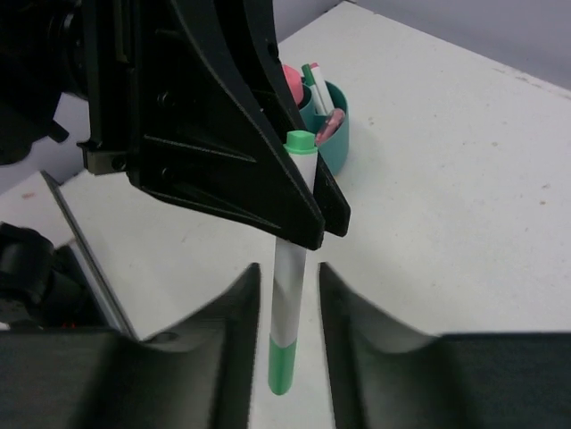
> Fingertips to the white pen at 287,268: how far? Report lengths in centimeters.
roughly 1.3 centimeters
